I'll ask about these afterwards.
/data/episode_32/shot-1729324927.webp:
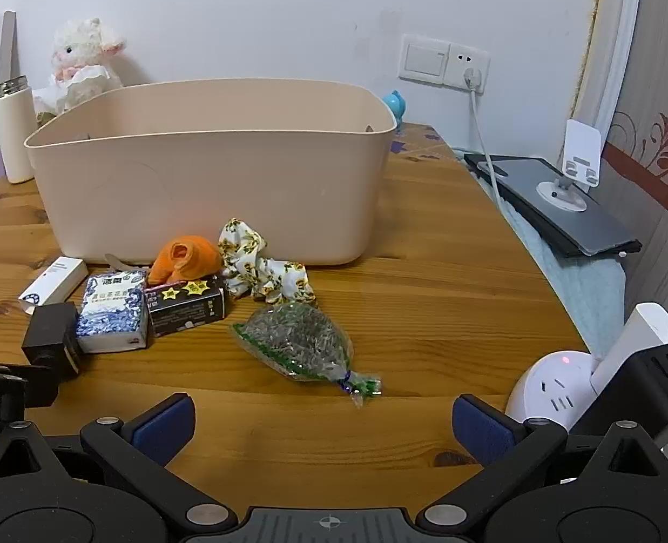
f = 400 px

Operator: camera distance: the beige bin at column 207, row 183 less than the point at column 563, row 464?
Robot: No
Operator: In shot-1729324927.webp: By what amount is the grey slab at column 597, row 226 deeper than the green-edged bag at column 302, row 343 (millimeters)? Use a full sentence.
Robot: From the viewpoint, the grey slab at column 597, row 226 is farther than the green-edged bag at column 302, row 343 by approximately 337 mm.
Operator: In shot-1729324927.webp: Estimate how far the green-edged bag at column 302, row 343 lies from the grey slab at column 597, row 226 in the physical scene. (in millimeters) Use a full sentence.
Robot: Going straight from the grey slab at column 597, row 226 to the green-edged bag at column 302, row 343 covers 577 mm.
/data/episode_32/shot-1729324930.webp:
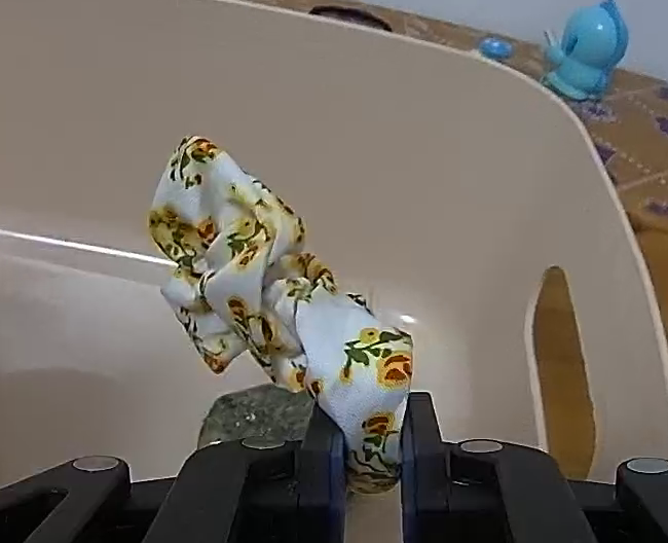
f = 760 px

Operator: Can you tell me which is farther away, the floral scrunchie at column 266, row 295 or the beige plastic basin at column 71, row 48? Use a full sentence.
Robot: Between the floral scrunchie at column 266, row 295 and the beige plastic basin at column 71, row 48, the object deeper in the scene is the beige plastic basin.
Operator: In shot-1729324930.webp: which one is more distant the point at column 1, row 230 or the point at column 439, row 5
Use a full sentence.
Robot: Seen from the camera, of the point at column 1, row 230 and the point at column 439, row 5 the further one is the point at column 439, row 5.
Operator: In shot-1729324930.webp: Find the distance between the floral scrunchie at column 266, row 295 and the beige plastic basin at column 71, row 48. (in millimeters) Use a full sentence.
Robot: The floral scrunchie at column 266, row 295 and the beige plastic basin at column 71, row 48 are 175 mm apart.
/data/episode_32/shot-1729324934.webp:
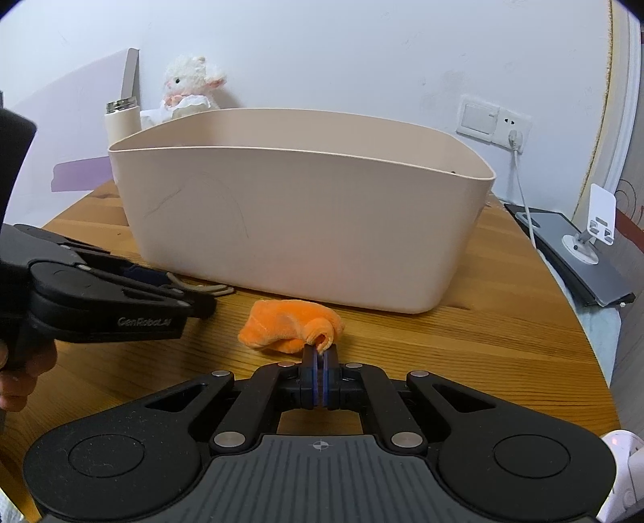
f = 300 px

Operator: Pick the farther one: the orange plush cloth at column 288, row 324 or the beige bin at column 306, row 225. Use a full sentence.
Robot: Between the orange plush cloth at column 288, row 324 and the beige bin at column 306, row 225, the more distant from the lens is the beige bin.
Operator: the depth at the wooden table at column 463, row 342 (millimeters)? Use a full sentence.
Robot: The estimated depth of the wooden table at column 463, row 342 from the camera is 205 mm.
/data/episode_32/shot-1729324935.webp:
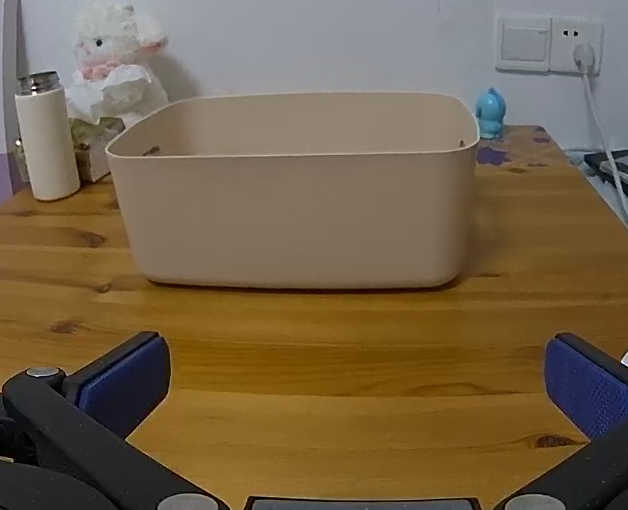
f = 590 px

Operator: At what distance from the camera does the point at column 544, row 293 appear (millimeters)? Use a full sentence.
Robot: The depth of the point at column 544, row 293 is 433 mm.
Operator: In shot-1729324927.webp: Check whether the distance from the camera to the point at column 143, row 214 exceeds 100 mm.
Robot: Yes
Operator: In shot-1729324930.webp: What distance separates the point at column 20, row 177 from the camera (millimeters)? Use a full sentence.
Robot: Along the camera's viewing axis, the point at column 20, row 177 is 294 mm out.
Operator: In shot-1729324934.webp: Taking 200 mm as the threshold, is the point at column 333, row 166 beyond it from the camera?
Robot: No
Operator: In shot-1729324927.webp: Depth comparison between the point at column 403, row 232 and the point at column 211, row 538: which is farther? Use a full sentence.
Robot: Between the point at column 403, row 232 and the point at column 211, row 538, the one lying at greater depth is the point at column 403, row 232.
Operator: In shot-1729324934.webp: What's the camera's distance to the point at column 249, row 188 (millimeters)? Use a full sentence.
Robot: Along the camera's viewing axis, the point at column 249, row 188 is 158 mm out.
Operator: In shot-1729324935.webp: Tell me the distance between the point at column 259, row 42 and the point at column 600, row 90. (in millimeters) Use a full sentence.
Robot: The actual distance between the point at column 259, row 42 and the point at column 600, row 90 is close to 541 mm.
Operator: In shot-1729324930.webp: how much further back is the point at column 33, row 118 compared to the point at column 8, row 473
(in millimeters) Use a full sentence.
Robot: The range offset of the point at column 33, row 118 beyond the point at column 8, row 473 is 45 mm.
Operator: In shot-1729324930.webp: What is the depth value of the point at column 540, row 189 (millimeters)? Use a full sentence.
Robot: The point at column 540, row 189 sits 245 mm from the camera.
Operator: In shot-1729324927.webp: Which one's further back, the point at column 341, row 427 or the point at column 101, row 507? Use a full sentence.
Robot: Of the two, the point at column 341, row 427 and the point at column 101, row 507, the farther is the point at column 341, row 427.
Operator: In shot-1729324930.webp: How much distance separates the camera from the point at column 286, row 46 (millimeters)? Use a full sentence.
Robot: The estimated depth of the point at column 286, row 46 from the camera is 252 mm.
